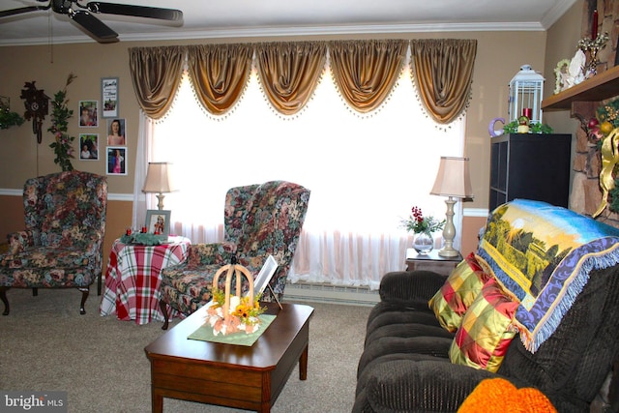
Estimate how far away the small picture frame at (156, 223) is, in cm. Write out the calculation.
Endpoints: (163, 209), (163, 236)
Actual size ≈ 23.3 cm
Apparent size = 236 - 209 = 27 px
Focal length ≈ 480 px
Distance from the camera = focal length × actual size / apparent size = 480 × 23.3 / 27 = 414.2 cm
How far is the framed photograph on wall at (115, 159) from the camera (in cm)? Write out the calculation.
Endpoints: (116, 146), (116, 175)
Actual size ≈ 28.9 cm
Apparent size = 175 - 146 = 29 px
Distance from the camera = focal length × actual size / apparent size = 480 × 28.9 / 29 = 478.3 cm
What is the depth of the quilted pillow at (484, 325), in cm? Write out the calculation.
Endpoints: (494, 280), (453, 363)
Actual size ≈ 34.7 cm
Apparent size = √((494 - 453)² + (363 - 280)²) = 93 px
Distance from the camera = focal length × actual size / apparent size = 480 × 34.7 / 93 = 179.1 cm
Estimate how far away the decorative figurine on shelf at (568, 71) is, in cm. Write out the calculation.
Endpoints: (581, 50), (554, 93)
Actual size ≈ 27.8 cm
Apparent size = √((581 - 554)² + (93 - 50)²) = 51 px
Distance from the camera = focal length × actual size / apparent size = 480 × 27.8 / 51 = 261.6 cm
